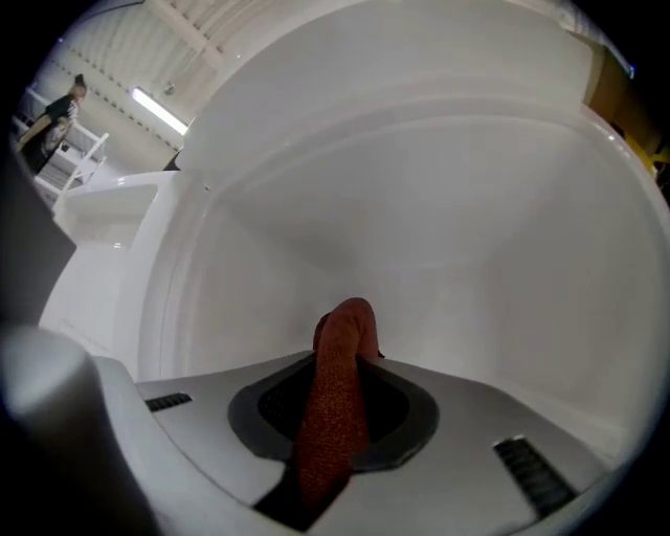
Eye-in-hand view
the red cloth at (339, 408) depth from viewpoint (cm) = 6.1
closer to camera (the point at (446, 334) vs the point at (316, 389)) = point at (316, 389)
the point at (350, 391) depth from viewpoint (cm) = 7.0
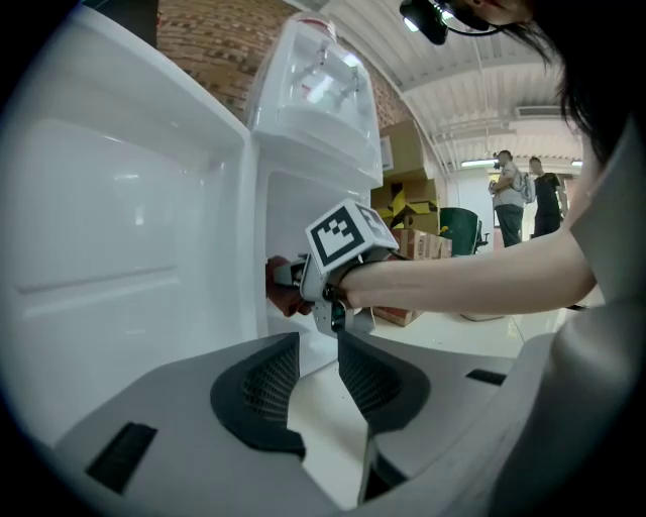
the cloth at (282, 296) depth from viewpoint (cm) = 23.0
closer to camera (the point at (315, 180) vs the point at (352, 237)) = point at (352, 237)
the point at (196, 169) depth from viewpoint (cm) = 11.7
